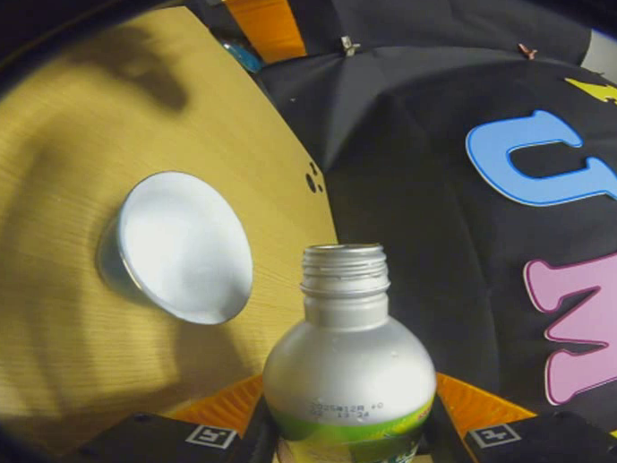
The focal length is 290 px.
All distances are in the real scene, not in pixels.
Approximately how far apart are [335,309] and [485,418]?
0.073m

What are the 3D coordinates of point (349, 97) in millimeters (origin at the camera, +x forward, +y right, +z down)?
(579, 81, -356)

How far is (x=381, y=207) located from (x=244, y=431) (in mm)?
567

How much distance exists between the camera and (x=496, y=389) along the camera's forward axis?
1.183 feet

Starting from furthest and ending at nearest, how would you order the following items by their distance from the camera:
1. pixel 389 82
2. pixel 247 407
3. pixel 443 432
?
pixel 389 82 → pixel 247 407 → pixel 443 432

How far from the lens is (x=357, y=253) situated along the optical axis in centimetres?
8.7

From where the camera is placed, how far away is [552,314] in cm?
34.8

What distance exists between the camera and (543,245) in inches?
15.38

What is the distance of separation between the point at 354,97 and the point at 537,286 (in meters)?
0.591

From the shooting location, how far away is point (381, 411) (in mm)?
68

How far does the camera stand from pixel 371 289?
0.278 ft

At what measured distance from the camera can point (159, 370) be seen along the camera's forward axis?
12.1 cm

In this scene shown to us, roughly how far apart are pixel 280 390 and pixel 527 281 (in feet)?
1.680

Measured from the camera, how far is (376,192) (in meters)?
0.606

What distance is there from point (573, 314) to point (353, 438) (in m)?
0.542

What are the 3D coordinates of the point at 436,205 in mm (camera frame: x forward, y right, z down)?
(522, 254, -66)

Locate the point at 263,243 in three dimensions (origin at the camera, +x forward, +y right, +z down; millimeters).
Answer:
(290, -47, 13)

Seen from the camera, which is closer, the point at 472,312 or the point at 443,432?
the point at 443,432

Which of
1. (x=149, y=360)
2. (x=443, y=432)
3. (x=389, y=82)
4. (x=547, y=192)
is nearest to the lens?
(x=443, y=432)

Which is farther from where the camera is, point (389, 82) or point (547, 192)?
point (389, 82)

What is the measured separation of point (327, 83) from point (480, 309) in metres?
0.641

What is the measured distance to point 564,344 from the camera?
1.034ft
